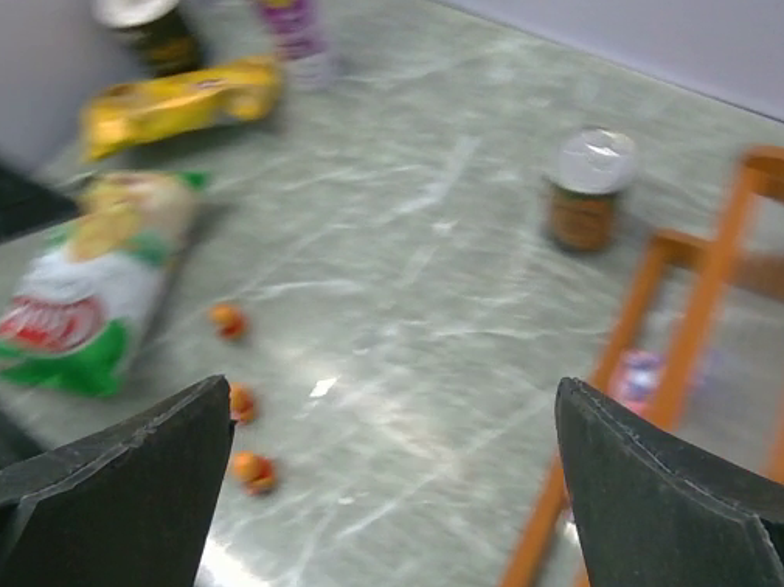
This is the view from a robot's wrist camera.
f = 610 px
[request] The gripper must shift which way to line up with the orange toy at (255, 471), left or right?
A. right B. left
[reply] B
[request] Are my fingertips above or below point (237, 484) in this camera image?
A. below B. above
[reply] B
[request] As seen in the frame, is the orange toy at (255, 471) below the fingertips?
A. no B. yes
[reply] B
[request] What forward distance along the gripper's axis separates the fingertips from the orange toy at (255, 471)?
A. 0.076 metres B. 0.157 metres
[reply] B
